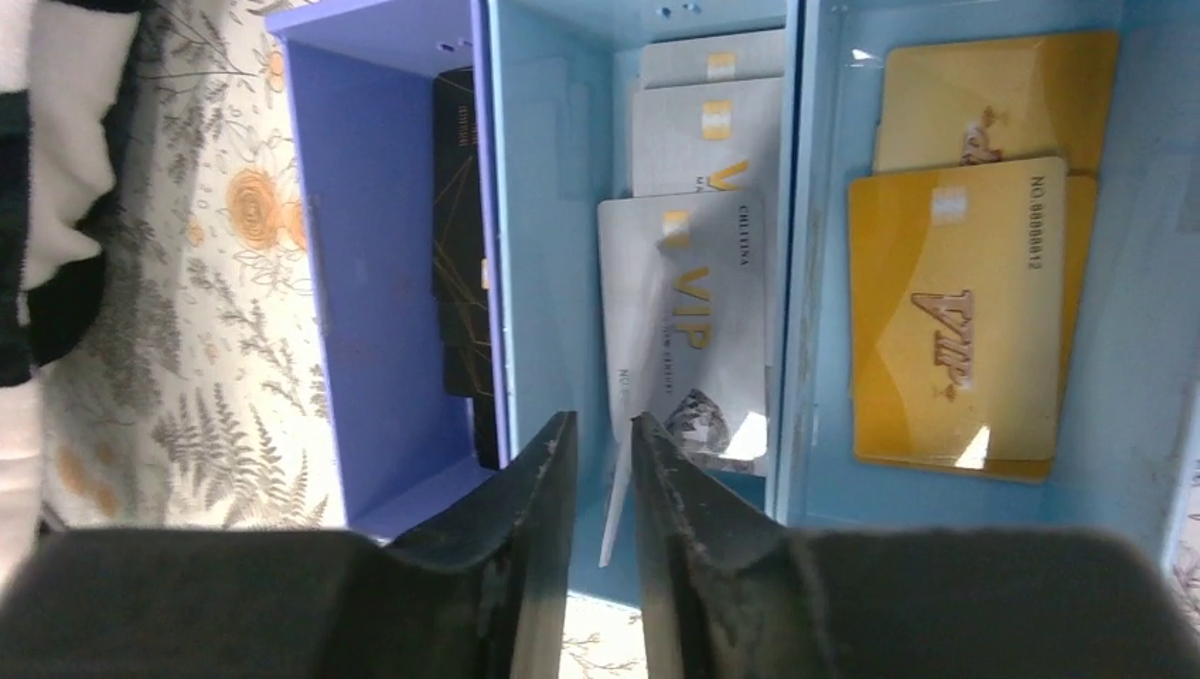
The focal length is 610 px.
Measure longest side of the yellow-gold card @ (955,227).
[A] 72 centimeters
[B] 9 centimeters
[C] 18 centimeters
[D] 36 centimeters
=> B
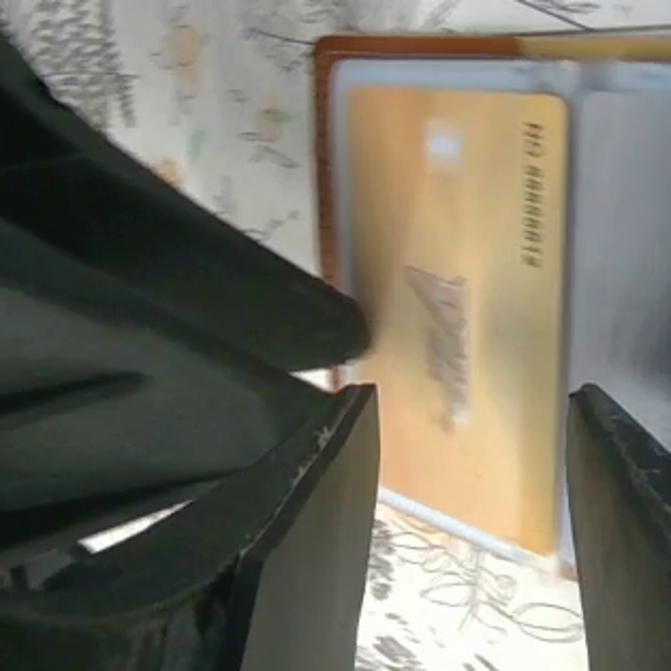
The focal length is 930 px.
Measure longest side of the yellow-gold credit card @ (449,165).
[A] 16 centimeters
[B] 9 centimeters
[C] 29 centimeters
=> B
